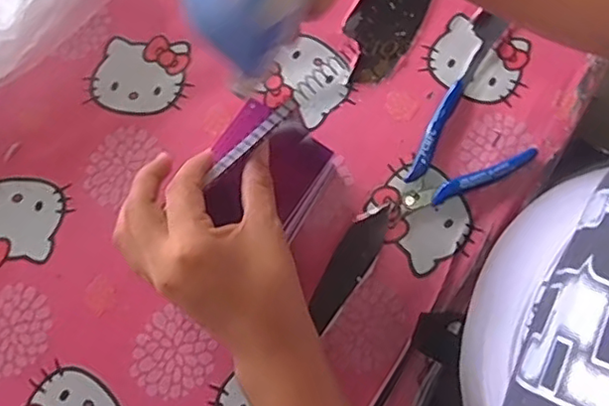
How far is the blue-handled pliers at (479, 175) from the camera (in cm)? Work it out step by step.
Edge pixels: (404, 180), (537, 149)
Physical span parallel to the image plane ≈ 11.1 cm
Span in the image = √((537 - 404)² + (180 - 149)²) = 137 px
Focal length ≈ 590 px
Distance = focal length × physical span / span in the image = 590 × 11.1 / 137 = 47.8 cm
